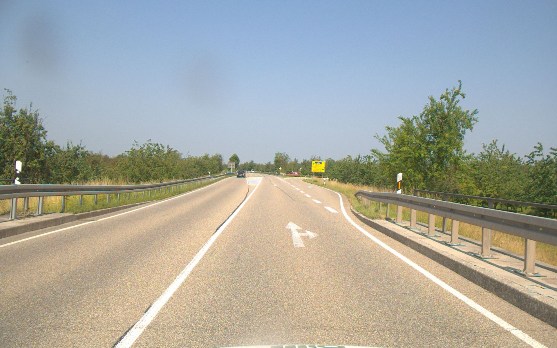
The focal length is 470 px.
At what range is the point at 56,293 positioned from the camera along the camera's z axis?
566 centimetres

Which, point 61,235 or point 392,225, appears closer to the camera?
point 61,235

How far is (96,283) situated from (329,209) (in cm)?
1313

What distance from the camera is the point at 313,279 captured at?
262 inches

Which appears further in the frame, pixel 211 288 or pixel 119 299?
pixel 211 288

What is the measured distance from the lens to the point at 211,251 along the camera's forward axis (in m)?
8.57

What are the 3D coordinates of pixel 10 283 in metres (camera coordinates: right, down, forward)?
(-3.52, 1.38, 6.05)

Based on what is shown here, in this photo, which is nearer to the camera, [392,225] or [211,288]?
[211,288]

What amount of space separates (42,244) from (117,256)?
6.87ft

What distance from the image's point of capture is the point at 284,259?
8022 mm

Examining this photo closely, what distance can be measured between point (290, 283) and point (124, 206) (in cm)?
1324

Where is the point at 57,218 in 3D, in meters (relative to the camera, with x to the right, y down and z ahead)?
(-5.94, 1.18, 12.33)

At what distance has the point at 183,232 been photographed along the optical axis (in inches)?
431

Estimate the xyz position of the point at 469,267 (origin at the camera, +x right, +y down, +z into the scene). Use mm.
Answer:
(2802, 1381, 7023)

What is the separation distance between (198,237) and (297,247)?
229 cm

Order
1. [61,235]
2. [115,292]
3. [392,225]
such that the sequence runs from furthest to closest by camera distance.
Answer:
1. [392,225]
2. [61,235]
3. [115,292]

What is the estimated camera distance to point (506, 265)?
694 centimetres

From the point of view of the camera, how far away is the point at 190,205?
19395 millimetres

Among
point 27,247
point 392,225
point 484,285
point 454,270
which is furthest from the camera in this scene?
point 392,225

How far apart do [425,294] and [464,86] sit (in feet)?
64.4

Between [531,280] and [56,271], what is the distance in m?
6.57

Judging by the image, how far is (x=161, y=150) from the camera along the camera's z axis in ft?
209

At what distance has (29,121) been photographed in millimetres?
28068
